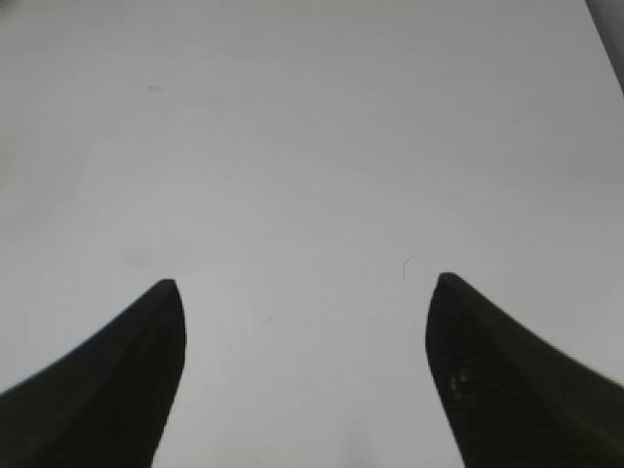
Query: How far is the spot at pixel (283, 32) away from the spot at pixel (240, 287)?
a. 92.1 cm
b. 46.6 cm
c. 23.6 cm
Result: c.
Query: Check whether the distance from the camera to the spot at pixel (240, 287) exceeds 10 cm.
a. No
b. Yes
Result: b.
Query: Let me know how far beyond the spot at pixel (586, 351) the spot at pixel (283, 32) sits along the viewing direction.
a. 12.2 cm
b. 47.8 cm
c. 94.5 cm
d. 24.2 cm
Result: a.
